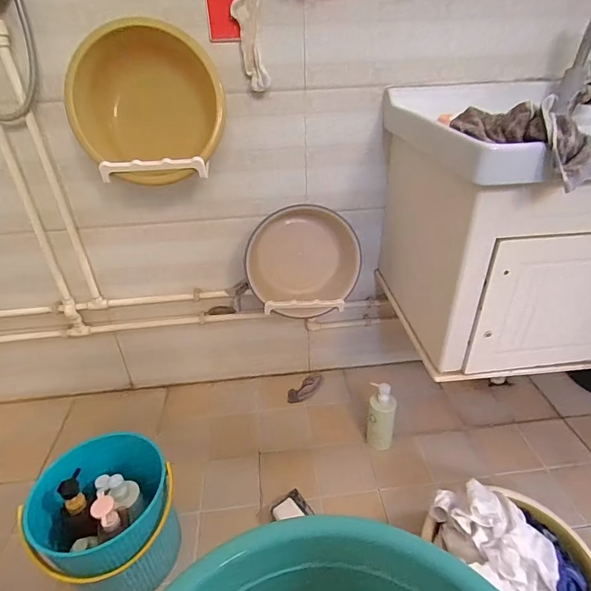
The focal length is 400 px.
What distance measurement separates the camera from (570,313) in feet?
2.528

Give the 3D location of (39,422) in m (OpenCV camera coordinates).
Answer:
(-0.792, 0.394, 1.236)

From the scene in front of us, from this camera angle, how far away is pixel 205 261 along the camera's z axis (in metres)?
1.156

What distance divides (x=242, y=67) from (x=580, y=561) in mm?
1215

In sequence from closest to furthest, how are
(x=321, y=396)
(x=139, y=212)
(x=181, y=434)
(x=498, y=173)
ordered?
(x=498, y=173)
(x=139, y=212)
(x=181, y=434)
(x=321, y=396)

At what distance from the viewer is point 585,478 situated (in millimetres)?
1023

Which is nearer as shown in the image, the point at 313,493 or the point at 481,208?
the point at 481,208

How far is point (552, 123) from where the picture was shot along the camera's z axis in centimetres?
54.9

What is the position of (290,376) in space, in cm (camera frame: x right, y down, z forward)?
(-1.9, 27.8, 136.4)

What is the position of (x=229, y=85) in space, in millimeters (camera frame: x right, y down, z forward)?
(-148, -472, 897)

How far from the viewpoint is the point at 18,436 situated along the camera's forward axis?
1.191 metres

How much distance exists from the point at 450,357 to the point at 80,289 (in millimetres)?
972

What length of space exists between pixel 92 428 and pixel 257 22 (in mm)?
1168

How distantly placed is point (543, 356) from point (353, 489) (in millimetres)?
560

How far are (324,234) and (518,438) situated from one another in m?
0.808

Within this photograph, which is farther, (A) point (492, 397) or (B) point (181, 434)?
(A) point (492, 397)

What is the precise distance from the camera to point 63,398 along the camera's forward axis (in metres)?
1.303

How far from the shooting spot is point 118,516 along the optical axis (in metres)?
0.794

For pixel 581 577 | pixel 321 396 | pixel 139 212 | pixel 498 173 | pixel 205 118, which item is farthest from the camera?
pixel 321 396

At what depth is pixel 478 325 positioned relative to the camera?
771 millimetres

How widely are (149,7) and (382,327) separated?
102.5cm

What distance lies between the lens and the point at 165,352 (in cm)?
132.9

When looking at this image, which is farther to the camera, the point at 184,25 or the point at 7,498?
the point at 7,498
